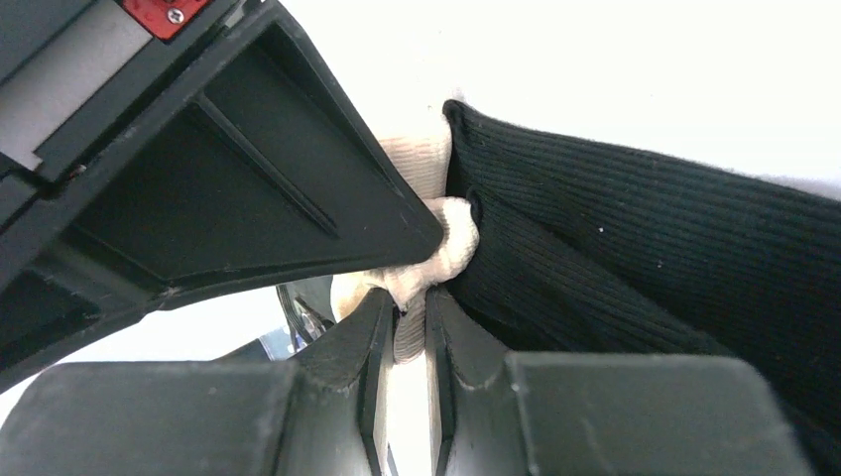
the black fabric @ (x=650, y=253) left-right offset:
right: 0.052m
